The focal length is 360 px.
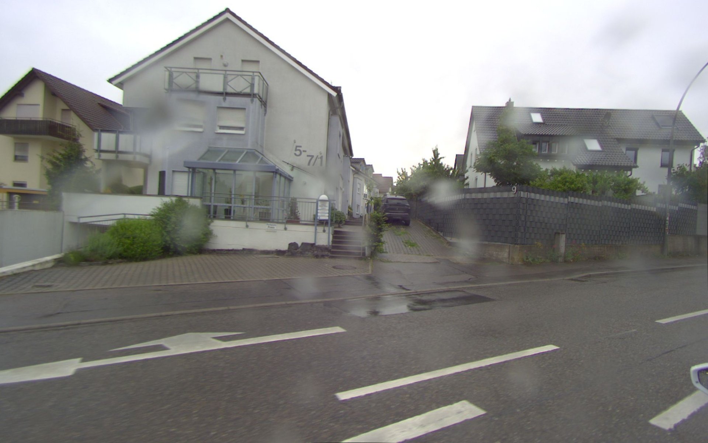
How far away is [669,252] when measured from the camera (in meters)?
19.1

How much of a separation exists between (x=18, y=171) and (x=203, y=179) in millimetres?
20306

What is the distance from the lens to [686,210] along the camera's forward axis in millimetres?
20522

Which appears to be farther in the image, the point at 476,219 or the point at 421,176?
the point at 421,176

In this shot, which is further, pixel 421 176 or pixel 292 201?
pixel 421 176

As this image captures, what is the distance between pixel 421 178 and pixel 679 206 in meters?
14.3

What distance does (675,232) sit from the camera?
1959 centimetres

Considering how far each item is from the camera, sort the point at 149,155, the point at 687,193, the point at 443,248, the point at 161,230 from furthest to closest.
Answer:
1. the point at 687,193
2. the point at 149,155
3. the point at 443,248
4. the point at 161,230

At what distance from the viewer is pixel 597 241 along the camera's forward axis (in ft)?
52.1

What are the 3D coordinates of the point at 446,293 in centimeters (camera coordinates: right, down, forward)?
(198, 147, 799)

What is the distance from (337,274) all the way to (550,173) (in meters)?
22.8

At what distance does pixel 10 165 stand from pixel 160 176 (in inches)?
814

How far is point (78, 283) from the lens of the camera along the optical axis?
743 centimetres

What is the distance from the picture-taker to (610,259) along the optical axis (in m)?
14.9

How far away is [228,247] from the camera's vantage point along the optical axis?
14.1 m

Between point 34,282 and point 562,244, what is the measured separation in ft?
52.8

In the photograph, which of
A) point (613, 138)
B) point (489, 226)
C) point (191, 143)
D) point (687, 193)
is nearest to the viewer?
point (489, 226)

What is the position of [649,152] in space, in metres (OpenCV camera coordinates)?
(23.00, -5.38, 28.52)

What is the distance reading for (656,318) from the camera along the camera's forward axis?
6169 mm

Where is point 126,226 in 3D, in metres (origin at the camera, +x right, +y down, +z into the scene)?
(-7.37, 0.06, 11.62)

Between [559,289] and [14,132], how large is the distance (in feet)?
113

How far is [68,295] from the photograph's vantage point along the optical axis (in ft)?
21.1
